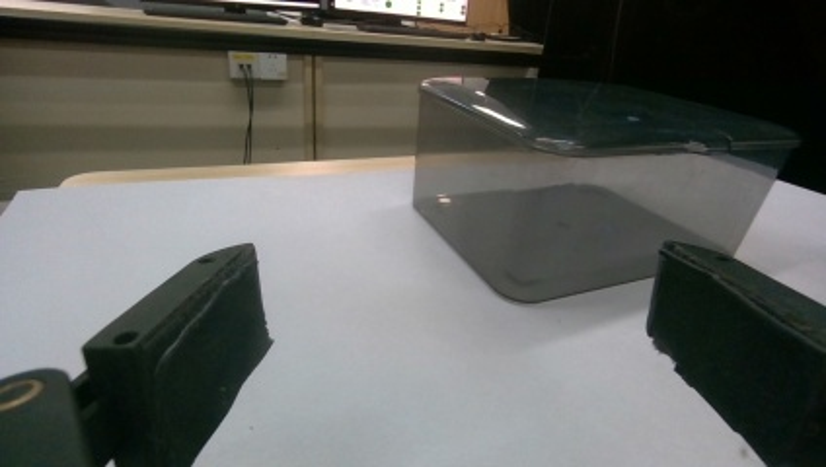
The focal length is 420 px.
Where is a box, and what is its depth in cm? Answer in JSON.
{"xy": [575, 172], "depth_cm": 21.7}
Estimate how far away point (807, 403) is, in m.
0.061
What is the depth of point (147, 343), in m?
0.058
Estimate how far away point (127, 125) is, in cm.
124.5
